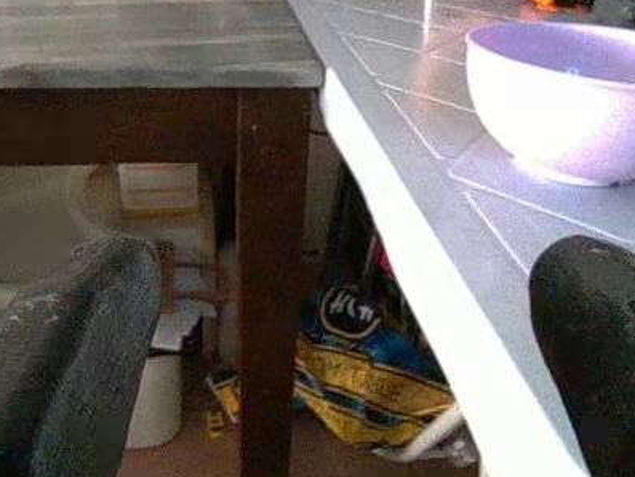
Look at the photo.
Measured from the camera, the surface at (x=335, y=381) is 93.5 cm away.
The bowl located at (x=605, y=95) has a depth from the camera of 27.7 cm.
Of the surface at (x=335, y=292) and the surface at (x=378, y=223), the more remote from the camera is the surface at (x=335, y=292).
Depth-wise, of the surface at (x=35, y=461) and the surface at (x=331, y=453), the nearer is the surface at (x=35, y=461).
